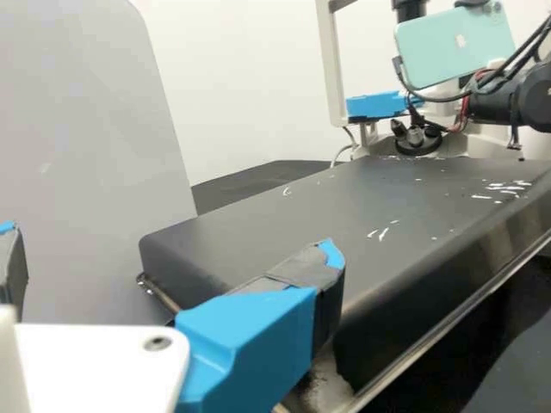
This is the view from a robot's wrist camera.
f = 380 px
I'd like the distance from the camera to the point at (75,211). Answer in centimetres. approximately 34.4 centimetres
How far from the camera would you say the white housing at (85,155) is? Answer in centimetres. approximately 34.7 centimetres
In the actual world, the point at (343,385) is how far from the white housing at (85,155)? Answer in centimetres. approximately 29.0 centimetres
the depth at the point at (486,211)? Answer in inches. approximately 10.7 inches
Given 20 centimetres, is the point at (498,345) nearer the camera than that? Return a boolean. false
